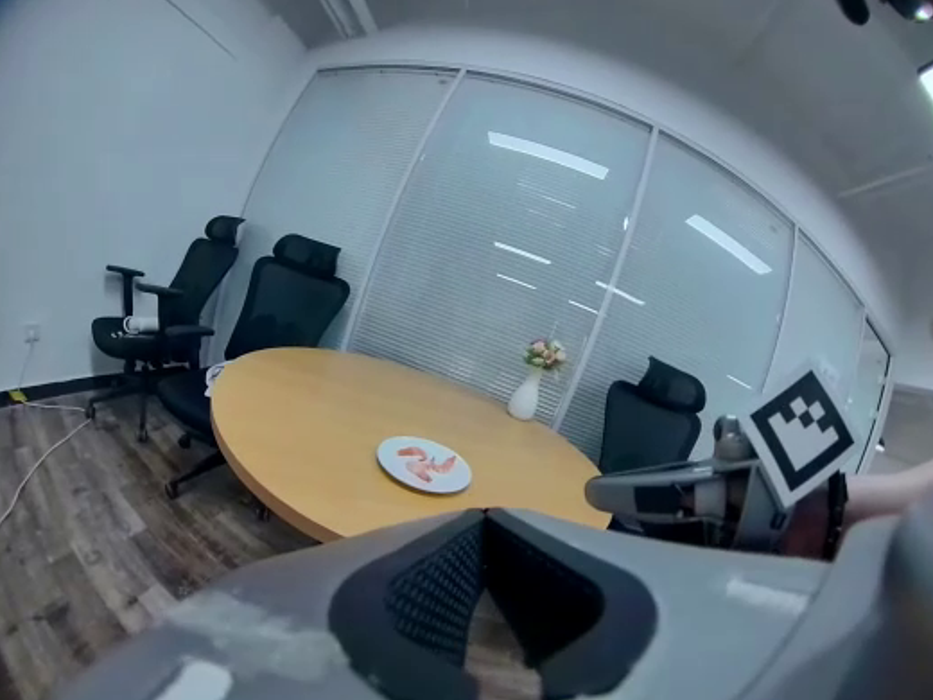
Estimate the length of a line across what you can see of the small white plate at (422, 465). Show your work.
Actual size ~ 15.0 cm
Edge pixels: (377, 451), (470, 478)
Size in the image = sqrt((470 - 377)**2 + (478 - 451)**2) = 97 px
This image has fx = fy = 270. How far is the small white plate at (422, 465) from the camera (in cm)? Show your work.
Distance from the camera = focal length * actual size / size in the image = 270 * 15.0 / 97 = 41.8 cm
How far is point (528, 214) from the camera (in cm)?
108.4
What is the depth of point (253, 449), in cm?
27.2
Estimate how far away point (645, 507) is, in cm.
15.9
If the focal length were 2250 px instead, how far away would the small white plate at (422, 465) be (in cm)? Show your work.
Distance from the camera = focal length * actual size / size in the image = 2250 * 15.0 / 97 = 347.9 cm
